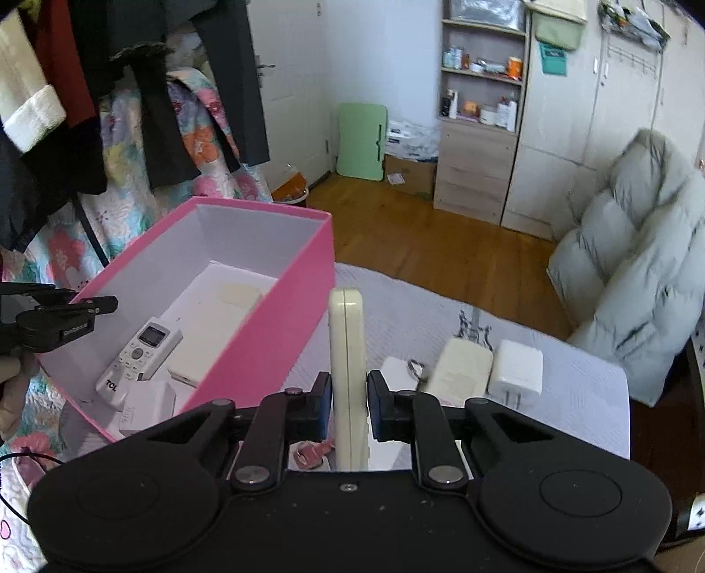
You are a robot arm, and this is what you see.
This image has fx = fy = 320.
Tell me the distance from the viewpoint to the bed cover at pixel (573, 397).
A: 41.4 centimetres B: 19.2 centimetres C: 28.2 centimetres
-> C
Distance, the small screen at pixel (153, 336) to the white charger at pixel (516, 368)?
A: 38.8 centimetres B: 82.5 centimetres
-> A
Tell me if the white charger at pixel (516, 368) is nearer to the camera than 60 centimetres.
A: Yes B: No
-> A
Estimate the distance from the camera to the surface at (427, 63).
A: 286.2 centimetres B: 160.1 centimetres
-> B
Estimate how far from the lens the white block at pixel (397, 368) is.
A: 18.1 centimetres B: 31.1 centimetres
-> B
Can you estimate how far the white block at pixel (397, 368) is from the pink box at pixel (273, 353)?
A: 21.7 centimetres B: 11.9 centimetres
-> B
